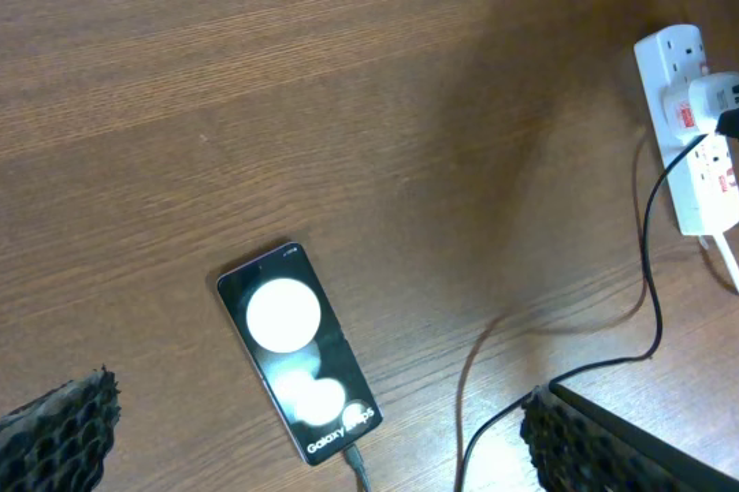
How far must the fingertips go to be at the phone at pixel column 273, row 295?
~242 millimetres

